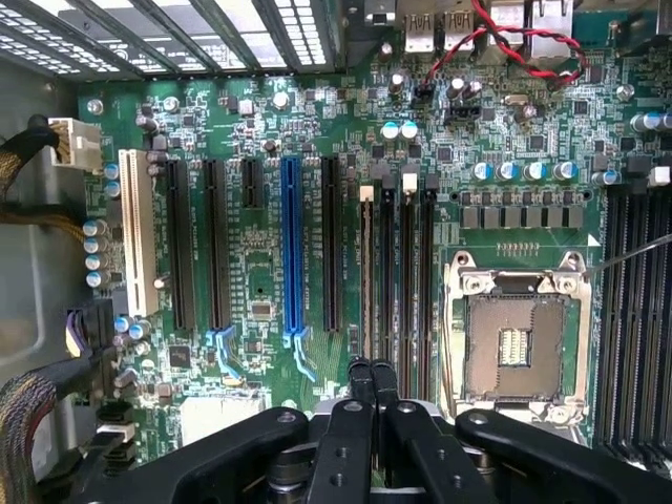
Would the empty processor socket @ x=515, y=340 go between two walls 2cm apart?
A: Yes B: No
B: No
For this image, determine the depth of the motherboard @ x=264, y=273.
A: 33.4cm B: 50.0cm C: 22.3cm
C: 22.3cm
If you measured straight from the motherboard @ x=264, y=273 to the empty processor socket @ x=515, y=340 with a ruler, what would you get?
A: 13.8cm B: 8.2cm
A: 13.8cm
